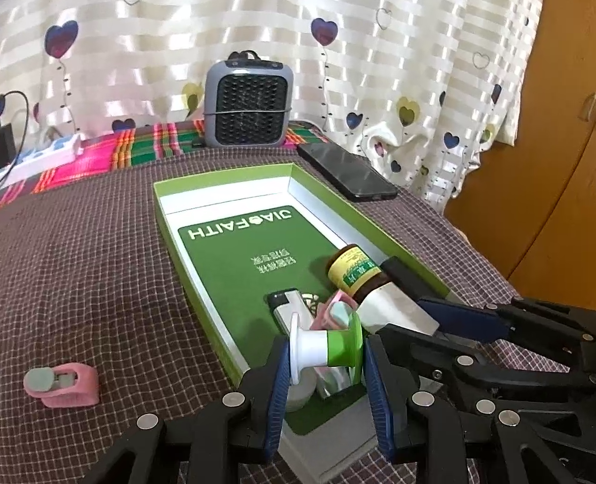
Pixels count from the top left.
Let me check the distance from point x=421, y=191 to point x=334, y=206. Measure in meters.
0.704
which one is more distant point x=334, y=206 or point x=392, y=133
point x=392, y=133
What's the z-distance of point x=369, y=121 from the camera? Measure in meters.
0.658
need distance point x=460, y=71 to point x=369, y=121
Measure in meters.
0.303
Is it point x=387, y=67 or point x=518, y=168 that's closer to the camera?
point x=387, y=67
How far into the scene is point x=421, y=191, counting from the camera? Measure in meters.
0.853
